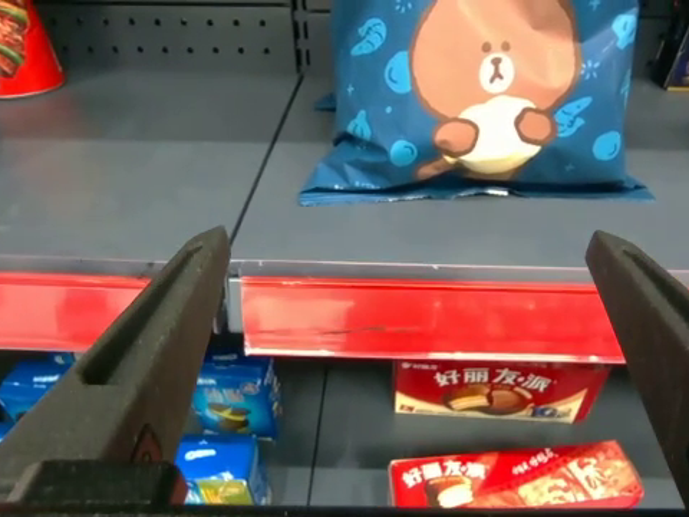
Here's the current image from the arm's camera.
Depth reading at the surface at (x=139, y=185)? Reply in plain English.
From where the picture was taken, the surface at (x=139, y=185) is about 0.309 m away.
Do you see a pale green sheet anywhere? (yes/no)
No.
